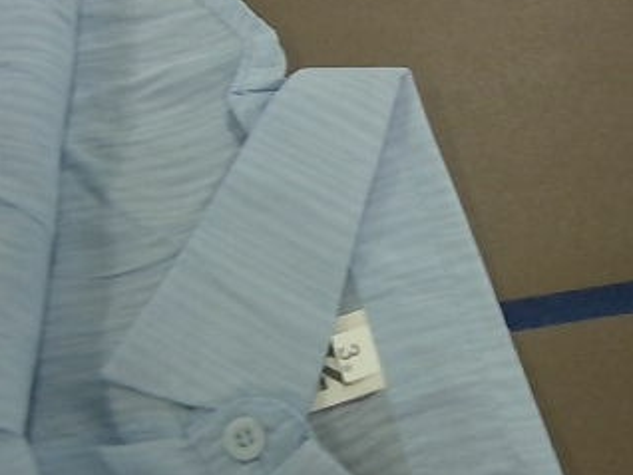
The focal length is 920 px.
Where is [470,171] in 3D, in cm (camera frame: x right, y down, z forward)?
(5.1, -2.2, 30.0)

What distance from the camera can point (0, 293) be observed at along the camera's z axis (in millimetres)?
288

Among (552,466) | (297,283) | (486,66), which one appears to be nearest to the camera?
(552,466)

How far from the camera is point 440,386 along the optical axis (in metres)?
0.273

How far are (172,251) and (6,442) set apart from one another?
7.3cm

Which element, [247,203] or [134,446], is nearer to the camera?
[134,446]

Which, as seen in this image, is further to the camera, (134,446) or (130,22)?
(130,22)

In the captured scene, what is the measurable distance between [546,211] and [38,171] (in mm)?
166

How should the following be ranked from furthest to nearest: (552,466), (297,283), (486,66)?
1. (486,66)
2. (297,283)
3. (552,466)

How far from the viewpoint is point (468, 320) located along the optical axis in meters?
0.280

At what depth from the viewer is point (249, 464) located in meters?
0.269

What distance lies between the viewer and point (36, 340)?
0.937ft

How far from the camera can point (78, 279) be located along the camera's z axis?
292 mm

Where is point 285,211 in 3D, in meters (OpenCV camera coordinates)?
(-0.010, -0.008, 0.293)

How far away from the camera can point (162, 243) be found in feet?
0.968

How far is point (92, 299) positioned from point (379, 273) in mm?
89

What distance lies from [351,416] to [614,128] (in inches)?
5.06

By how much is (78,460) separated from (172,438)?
2.7 centimetres

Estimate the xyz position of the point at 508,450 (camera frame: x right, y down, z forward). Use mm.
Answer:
(55, 61, 267)

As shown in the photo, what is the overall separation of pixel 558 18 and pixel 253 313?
148mm

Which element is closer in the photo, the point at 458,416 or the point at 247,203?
the point at 458,416

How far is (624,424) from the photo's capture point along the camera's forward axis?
270 millimetres

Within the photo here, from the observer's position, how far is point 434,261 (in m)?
0.286
